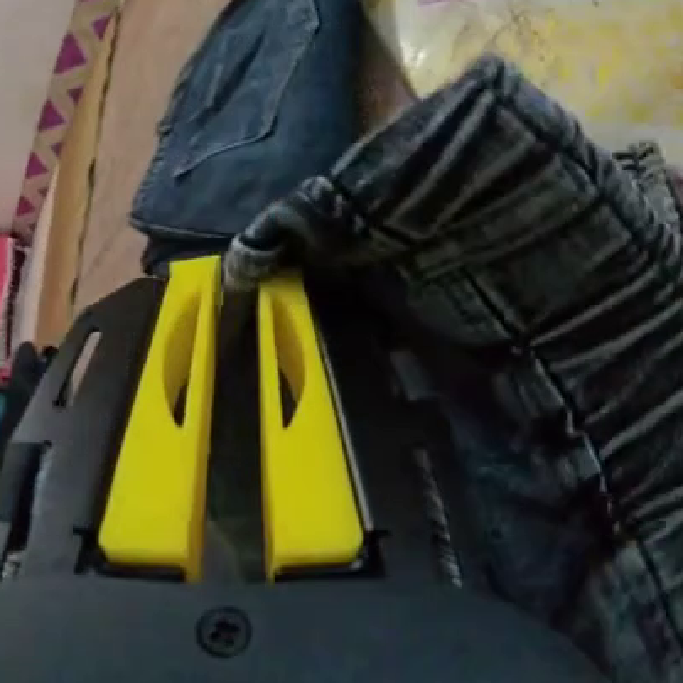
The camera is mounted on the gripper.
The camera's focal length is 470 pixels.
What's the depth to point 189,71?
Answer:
47.5 centimeters
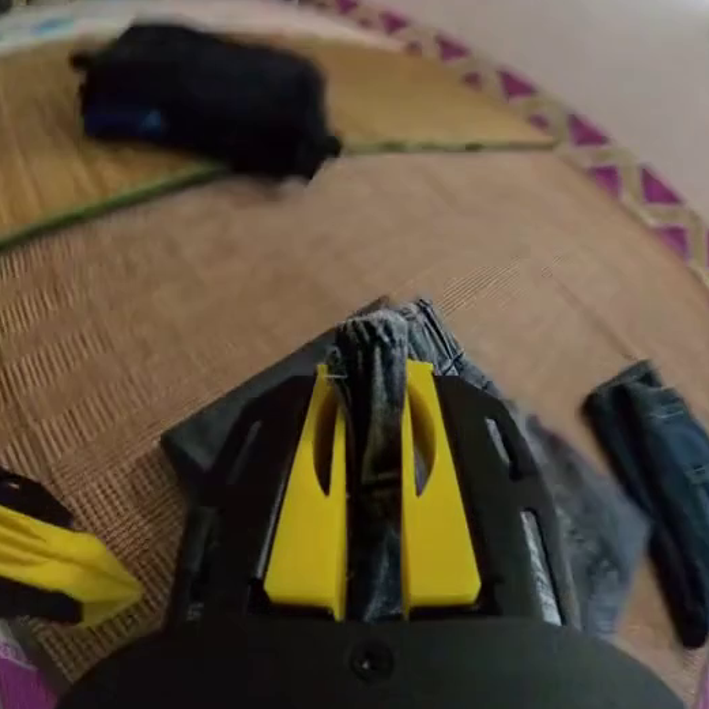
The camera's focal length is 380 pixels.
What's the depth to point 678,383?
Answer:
63.4 centimeters
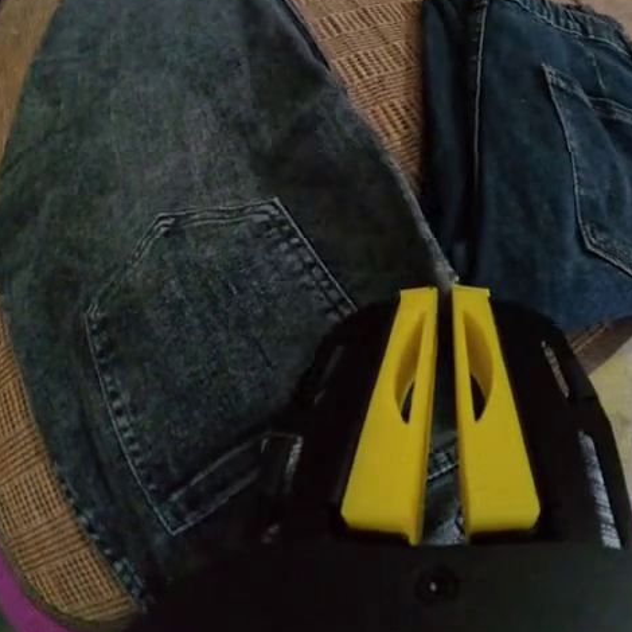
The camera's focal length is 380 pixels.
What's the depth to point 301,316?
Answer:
24.2 centimeters
